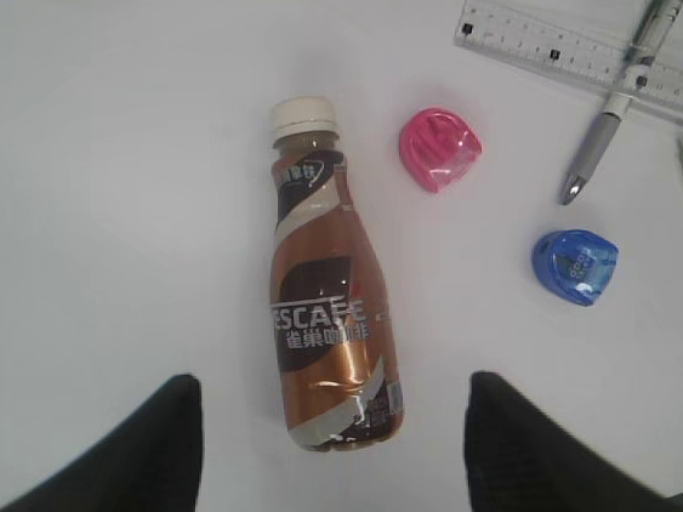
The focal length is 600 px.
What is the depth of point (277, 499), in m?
0.318
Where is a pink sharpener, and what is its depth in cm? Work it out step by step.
Pixel: (440, 148)
Opposite edges: (410, 121), (463, 174)
Span in pixels = sqrt((463 - 410)**2 + (174 - 121)**2) = 75 px
Real span ~ 4.0 cm
Depth = focal length * real span / span in pixels = 600 * 4.0 / 75 = 32.0 cm
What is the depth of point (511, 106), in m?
0.335
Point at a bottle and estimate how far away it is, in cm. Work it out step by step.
Pixel: (328, 288)
Opposite edges: (299, 97), (349, 448)
Span in pixels = sqrt((349 - 299)**2 + (448 - 97)**2) = 355 px
Real span ~ 16.3 cm
Depth = focal length * real span / span in pixels = 600 * 16.3 / 355 = 27.5 cm
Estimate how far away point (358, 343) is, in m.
0.266
